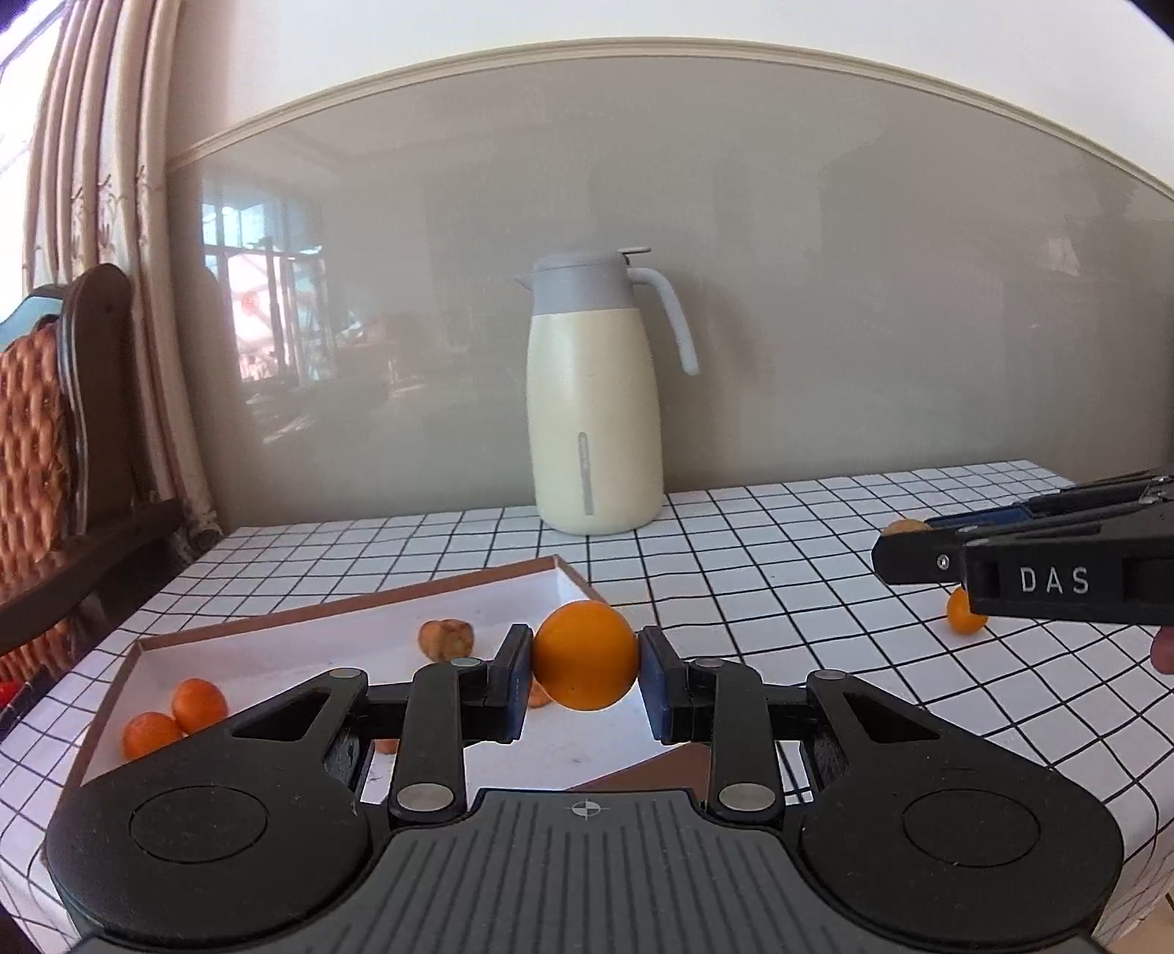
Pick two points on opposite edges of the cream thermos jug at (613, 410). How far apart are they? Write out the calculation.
True size ≈ 26.7 cm
Opposite edges: (603, 251), (622, 530)
Size in the image = √((622 - 603)² + (530 - 251)²) = 280 px
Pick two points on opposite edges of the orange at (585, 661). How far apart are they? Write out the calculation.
True size ≈ 2.9 cm
Opposite edges: (585, 601), (585, 709)
Size in the image = 709 - 601 = 108 px
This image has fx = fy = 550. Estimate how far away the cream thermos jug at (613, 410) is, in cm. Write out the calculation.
Depth = focal length · true size / size in the image = 550 · 26.7 / 280 = 52.4 cm
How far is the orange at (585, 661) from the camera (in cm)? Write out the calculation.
Depth = focal length · true size / size in the image = 550 · 2.9 / 108 = 14.8 cm
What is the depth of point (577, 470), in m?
0.514
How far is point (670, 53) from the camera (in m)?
0.493
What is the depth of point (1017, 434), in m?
0.647
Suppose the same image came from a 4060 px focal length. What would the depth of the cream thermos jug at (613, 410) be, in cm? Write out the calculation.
Depth = focal length · true size / size in the image = 4060 · 26.7 / 280 = 387.1 cm
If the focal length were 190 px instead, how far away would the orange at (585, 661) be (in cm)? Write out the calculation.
Depth = focal length · true size / size in the image = 190 · 2.9 / 108 = 5.1 cm
